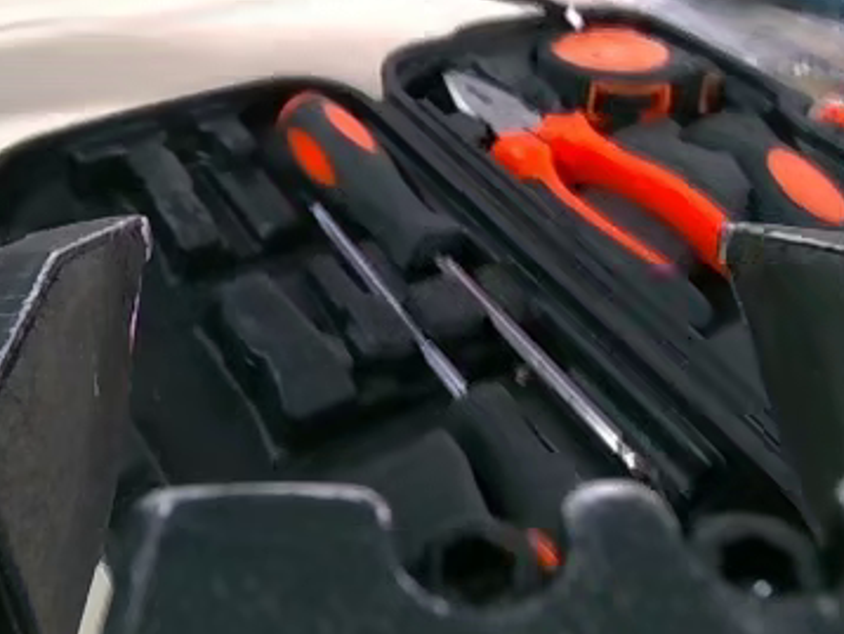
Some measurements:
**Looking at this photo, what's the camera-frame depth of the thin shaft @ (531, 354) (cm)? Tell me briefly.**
Approximately 25cm.

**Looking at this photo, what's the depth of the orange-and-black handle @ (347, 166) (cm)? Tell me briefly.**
Around 30cm.

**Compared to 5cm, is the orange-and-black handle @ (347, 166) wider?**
Nope.

